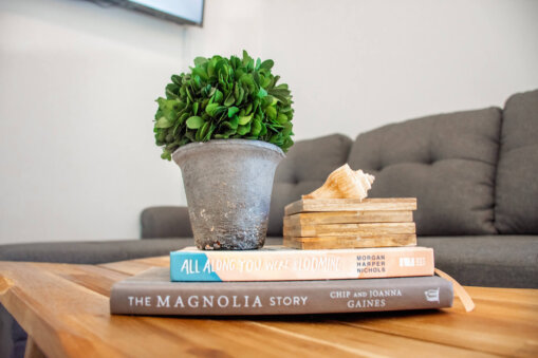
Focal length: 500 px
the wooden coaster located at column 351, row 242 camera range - 37.2 cm.
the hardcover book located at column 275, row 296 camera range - 31.5 cm.
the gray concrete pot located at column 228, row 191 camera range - 39.7 cm.
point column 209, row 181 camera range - 40.0 cm.
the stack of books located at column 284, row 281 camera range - 33.0 cm.
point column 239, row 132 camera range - 39.8 cm.
